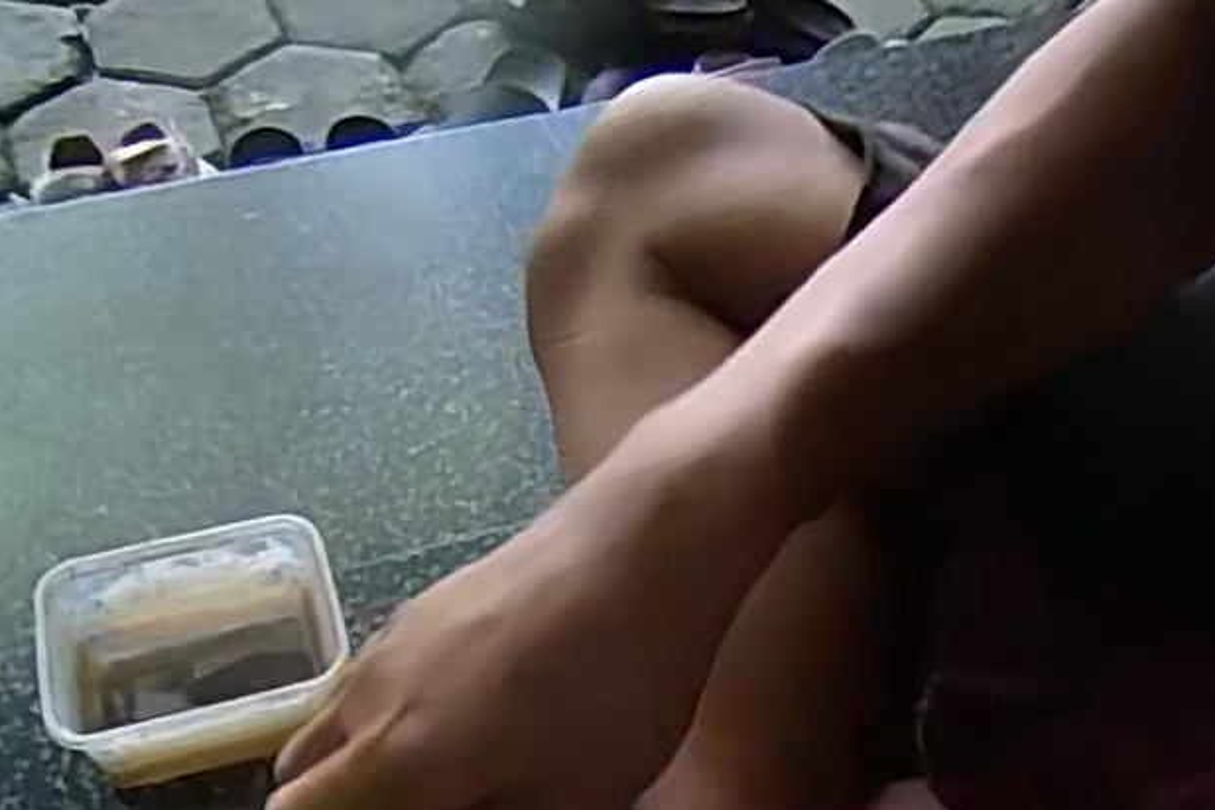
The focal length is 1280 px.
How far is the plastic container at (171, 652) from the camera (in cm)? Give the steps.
Opposite edges: (38, 688), (344, 618)
True size ≈ 11.9 cm
Size in pixels = √((344 - 38)² + (688 - 618)²) = 314 px
Distance = focal length × true size / size in pixels = 1280 × 11.9 / 314 = 48.5 cm
